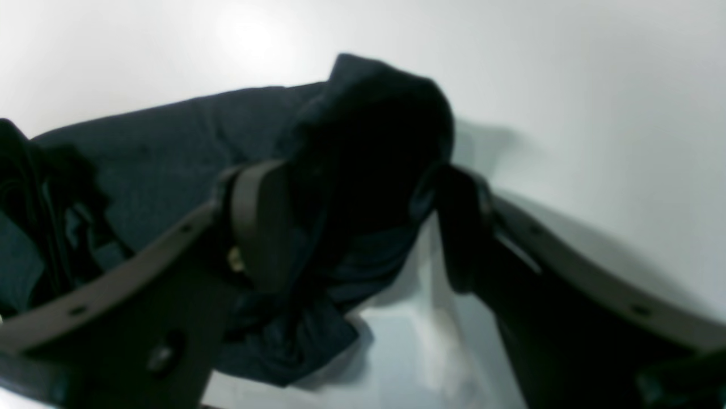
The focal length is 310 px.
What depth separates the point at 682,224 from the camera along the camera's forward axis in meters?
0.110

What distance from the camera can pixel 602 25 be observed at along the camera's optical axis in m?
0.107

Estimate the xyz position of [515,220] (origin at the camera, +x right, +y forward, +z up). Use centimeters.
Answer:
(3.8, 7.8, -0.4)

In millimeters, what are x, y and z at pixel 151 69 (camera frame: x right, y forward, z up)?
(-123, 179, 79)

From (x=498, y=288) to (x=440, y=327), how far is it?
0.079m

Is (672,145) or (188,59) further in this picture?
(188,59)

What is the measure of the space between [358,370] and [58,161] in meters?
0.211

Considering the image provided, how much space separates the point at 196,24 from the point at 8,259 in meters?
0.184

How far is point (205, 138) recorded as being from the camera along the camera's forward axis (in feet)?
0.490

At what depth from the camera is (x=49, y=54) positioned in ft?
0.688

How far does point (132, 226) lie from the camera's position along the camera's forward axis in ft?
0.565

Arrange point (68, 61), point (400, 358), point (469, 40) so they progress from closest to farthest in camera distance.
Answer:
point (469, 40) < point (400, 358) < point (68, 61)

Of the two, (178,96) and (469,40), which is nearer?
(469,40)

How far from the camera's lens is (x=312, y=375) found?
7.02 inches

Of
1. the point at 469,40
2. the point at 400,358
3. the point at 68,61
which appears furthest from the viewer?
the point at 68,61

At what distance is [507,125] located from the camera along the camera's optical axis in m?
0.124

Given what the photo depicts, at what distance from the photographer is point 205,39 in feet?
0.537

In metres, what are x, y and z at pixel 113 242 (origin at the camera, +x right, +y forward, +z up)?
(-0.140, 0.174, -0.021)

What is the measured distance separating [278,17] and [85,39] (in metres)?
0.144

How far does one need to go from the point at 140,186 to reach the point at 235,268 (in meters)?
0.124

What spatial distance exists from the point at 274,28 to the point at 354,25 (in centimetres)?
4.2

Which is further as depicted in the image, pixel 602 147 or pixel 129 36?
pixel 129 36

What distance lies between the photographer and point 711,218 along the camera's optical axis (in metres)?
0.107
